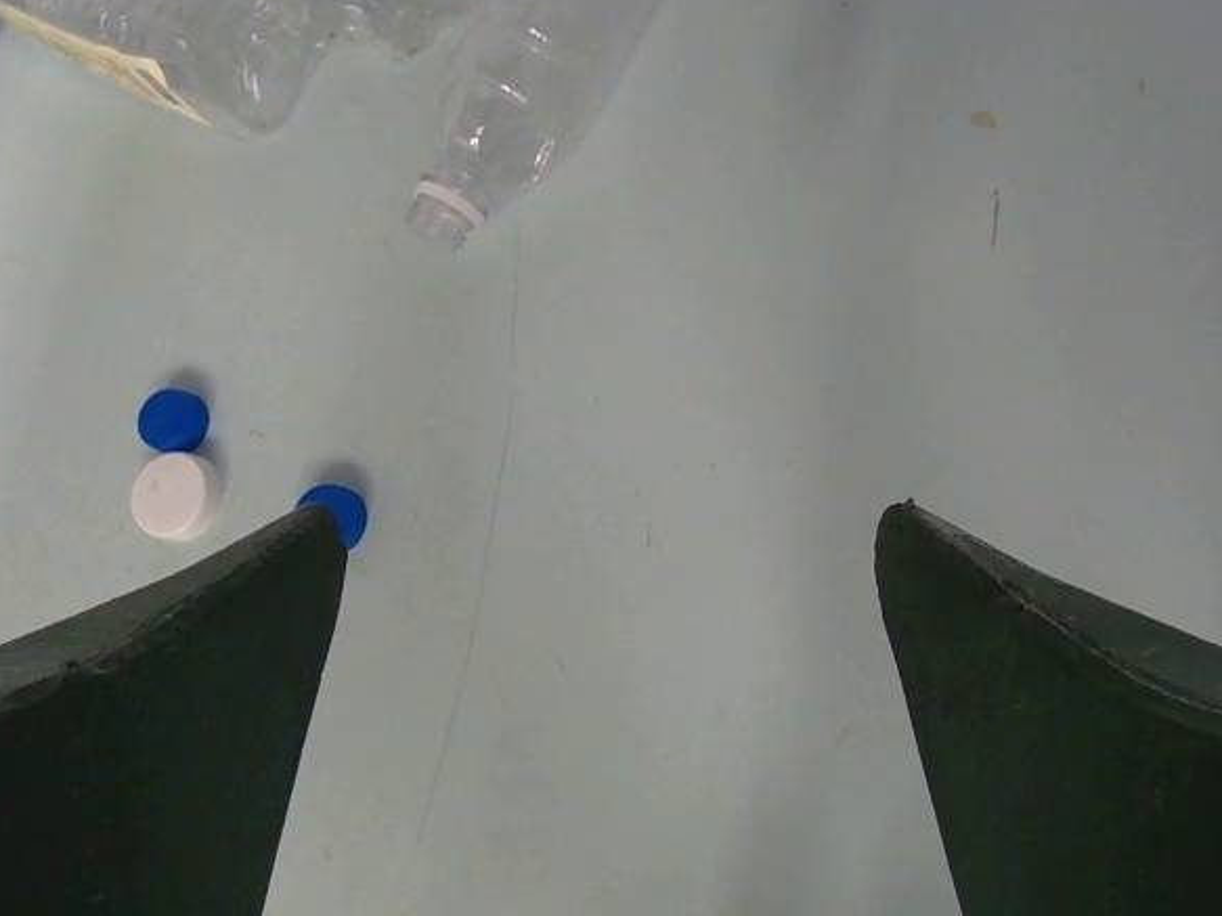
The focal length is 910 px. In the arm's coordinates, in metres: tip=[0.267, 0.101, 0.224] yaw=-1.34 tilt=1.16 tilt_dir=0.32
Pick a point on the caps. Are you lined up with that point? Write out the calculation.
Caps: pixel (172, 493)
Spot straight below the gripper: (731, 605)
Gap right in the picture ≈ -0.248 m
Gap up in the picture ≈ 0.054 m
Picture right, in the arm's axes = (cos(yaw), sin(yaw)) = (cos(-1.34), sin(-1.34)) = (0.229, -0.973)
Picture up, in the arm's axes = (-sin(yaw), cos(yaw)) = (0.973, 0.229)
Move = gap right * picture right + gap up * picture up = -0.248 * (0.229, -0.973) + 0.054 * (0.973, 0.229) = (-0.004, 0.254) m
New position = tip + move = (0.267, 0.101) + (-0.004, 0.254) = (0.263, 0.355) m
Length of the move = sqrt((-0.004)^2 + 0.254^2) = 0.254 m
Lined up (within 0.02 m)? 0.254 >= 0.02, so no
